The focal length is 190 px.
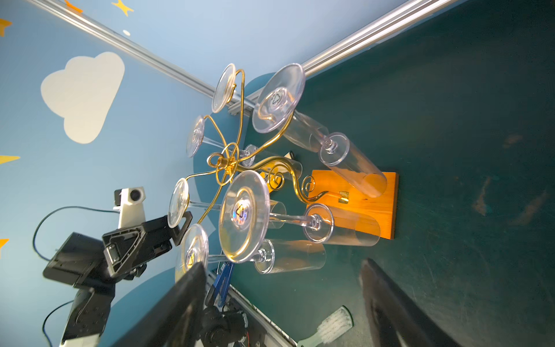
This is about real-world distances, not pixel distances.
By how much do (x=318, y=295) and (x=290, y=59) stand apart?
2.085ft

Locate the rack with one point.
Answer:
[227, 162]

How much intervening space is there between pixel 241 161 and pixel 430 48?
46.4 centimetres

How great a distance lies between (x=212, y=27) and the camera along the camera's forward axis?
57.8 cm

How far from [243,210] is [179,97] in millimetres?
814

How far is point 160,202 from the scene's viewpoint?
0.757 metres

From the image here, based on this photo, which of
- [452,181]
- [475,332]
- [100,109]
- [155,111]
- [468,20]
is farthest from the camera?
[155,111]

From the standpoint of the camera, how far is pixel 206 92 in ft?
2.849

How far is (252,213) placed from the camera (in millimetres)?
160

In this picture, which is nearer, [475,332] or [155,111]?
[475,332]

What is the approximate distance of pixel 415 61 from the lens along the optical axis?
1.416 feet

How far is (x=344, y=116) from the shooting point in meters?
0.537

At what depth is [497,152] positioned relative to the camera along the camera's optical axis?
30.0 centimetres

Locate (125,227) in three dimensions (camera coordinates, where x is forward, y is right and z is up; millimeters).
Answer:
(365, -288, -114)

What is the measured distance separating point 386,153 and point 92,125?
2.908ft

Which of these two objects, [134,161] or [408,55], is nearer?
[408,55]

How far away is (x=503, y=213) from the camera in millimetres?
279

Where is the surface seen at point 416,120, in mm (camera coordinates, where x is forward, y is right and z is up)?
(399, 283, 79)
